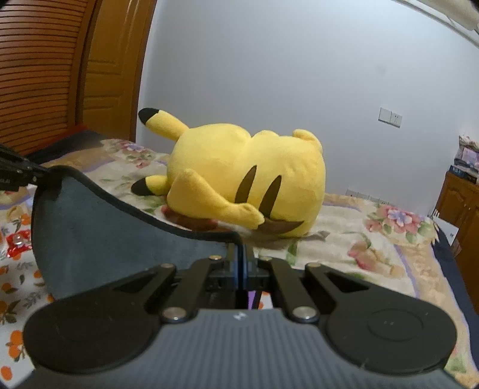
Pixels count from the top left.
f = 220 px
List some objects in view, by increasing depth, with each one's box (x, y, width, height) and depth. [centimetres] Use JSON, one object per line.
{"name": "yellow Pikachu plush toy", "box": [131, 108, 194, 129], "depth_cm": 45.0}
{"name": "white wall switch", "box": [389, 113, 13, 14], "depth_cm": 116.4}
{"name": "white wall switch", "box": [378, 107, 14, 16], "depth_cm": 118.6}
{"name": "wooden door", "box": [77, 0, 79, 140], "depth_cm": 133.6}

